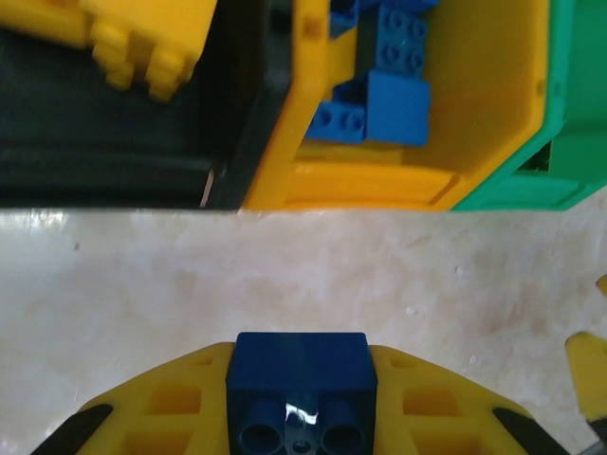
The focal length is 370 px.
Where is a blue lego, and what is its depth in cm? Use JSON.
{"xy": [302, 389], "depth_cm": 6.7}
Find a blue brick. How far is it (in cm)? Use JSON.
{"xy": [391, 45], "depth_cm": 18.7}
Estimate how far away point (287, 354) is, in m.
0.075
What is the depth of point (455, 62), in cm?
18.9
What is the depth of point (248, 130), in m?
0.117
